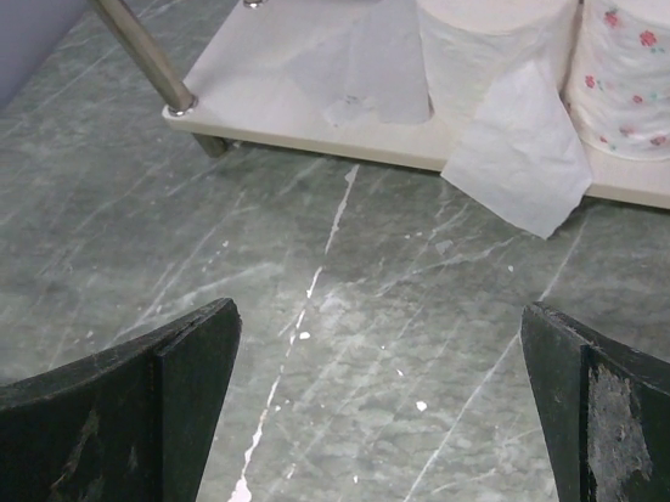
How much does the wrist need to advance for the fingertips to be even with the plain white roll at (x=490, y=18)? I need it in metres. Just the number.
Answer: 0.218
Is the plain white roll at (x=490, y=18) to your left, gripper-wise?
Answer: Nope
